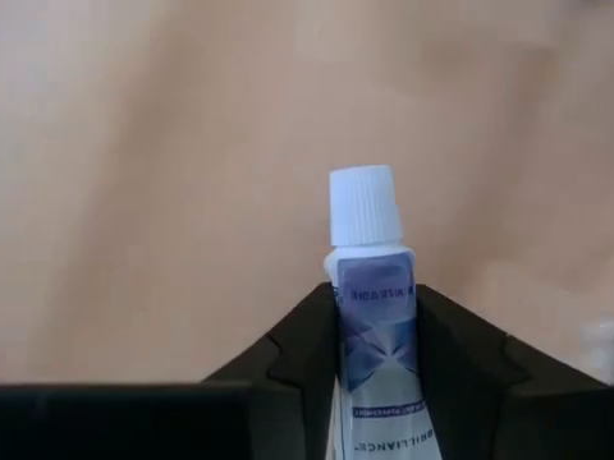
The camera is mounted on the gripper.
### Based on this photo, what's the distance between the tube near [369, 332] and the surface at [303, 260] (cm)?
about 6.4 cm

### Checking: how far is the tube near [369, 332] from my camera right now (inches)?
about 3.5 in

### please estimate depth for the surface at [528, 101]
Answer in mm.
about 146 mm

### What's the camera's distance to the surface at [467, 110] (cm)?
about 14.8 cm

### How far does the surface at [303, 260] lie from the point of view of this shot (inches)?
about 5.9 in

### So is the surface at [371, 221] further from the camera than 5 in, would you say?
no

